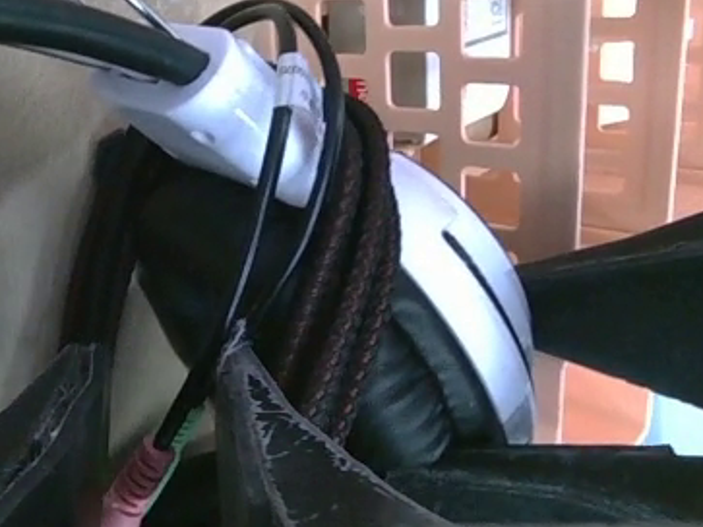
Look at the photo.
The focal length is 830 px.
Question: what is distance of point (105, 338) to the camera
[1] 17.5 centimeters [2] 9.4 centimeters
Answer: [1]

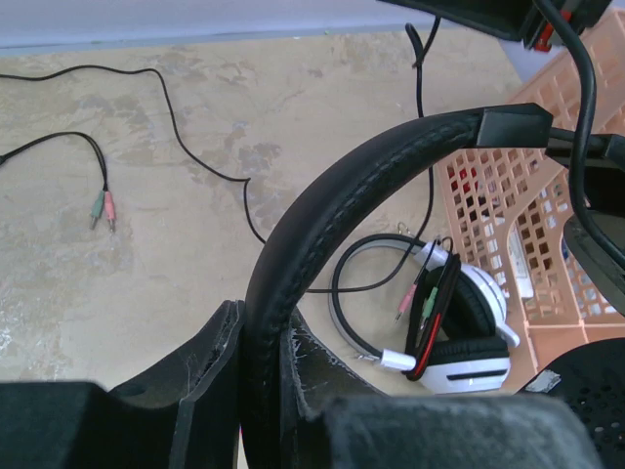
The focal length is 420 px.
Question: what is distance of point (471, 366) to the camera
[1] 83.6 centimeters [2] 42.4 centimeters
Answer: [2]

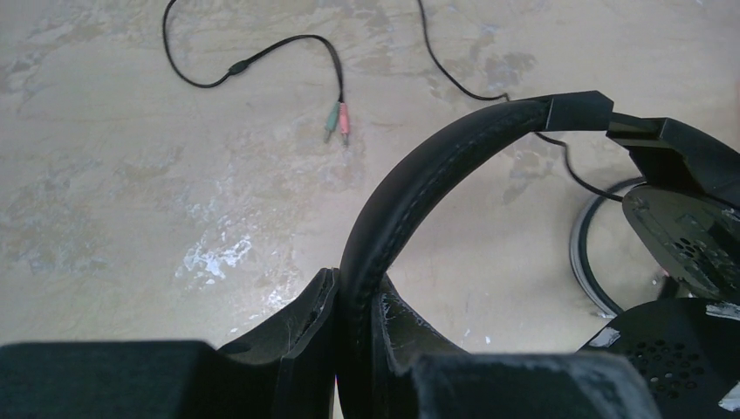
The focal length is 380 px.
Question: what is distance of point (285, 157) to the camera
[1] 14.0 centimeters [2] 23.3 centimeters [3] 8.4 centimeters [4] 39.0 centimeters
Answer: [4]

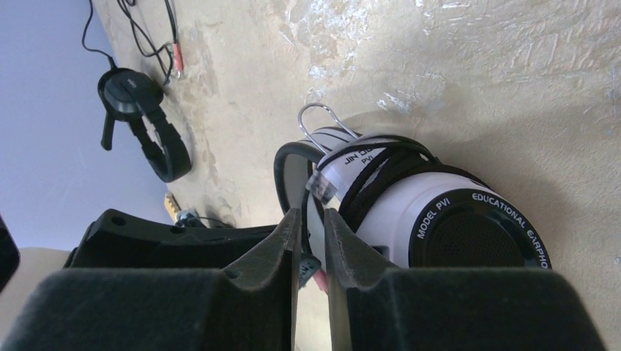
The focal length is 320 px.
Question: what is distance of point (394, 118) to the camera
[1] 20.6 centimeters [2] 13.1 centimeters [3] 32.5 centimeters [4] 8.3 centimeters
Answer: [1]

